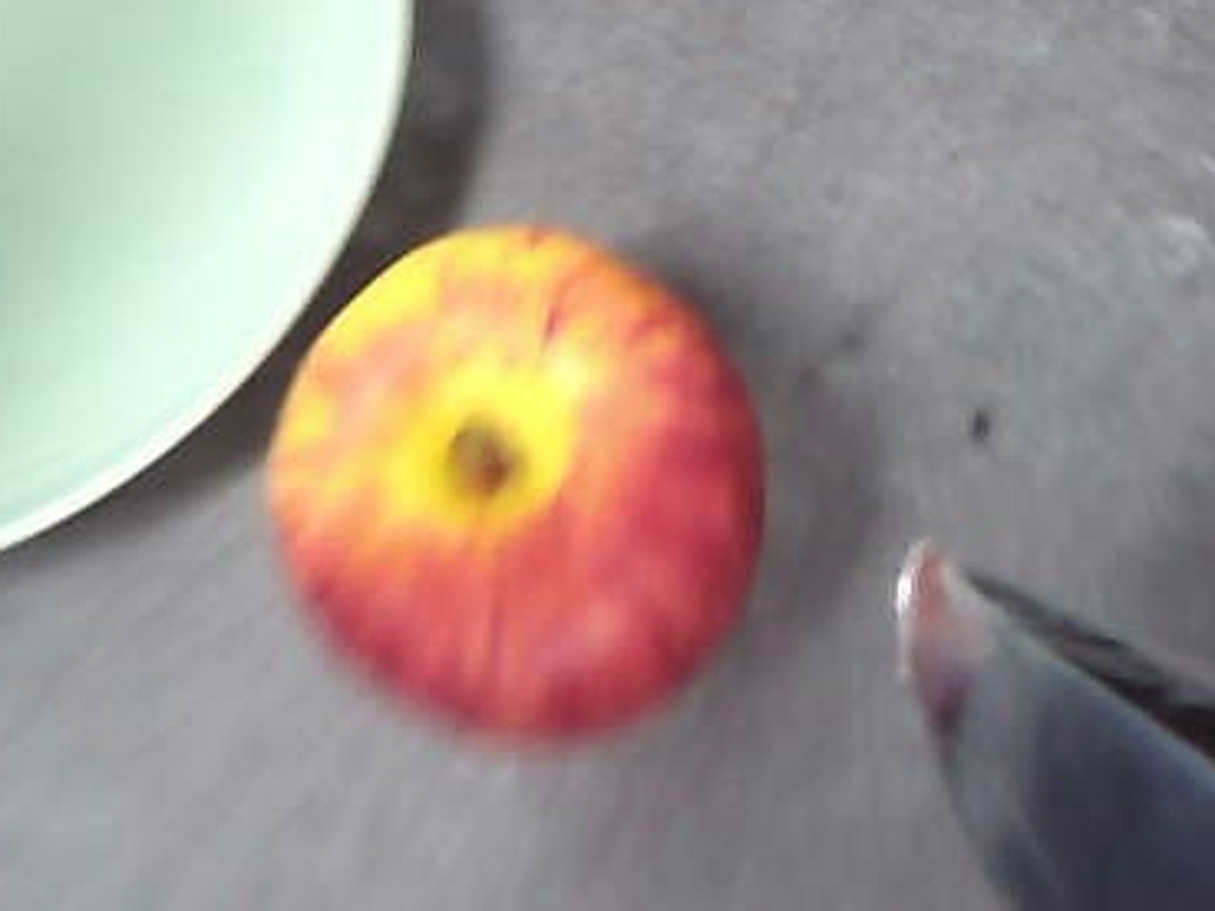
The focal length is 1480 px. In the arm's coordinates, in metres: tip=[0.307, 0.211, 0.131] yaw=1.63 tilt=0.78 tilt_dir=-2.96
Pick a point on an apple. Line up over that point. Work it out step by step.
Apple: at (513, 480)
Going straight down, the gripper lands at: (452, 690)
Gap right in the picture: about 0.009 m
Gap up in the picture: about 0.027 m
Picture right, in the arm's axes = (cos(yaw), sin(yaw)) = (cos(1.63), sin(1.63)) = (-0.059, 0.998)
Picture up, in the arm's axes = (-sin(yaw), cos(yaw)) = (-0.998, -0.059)
Move = gap right * picture right + gap up * picture up = 0.009 * (-0.059, 0.998) + 0.027 * (-0.998, -0.059) = (-0.027, 0.007) m
New position = tip + move = (0.307, 0.211) + (-0.027, 0.007) = (0.280, 0.218) m
Distance to move = sqrt((-0.027)^2 + 0.007^2) = 0.028 m
Already lined up (within 0.02 m)? 0.028 >= 0.02, so no
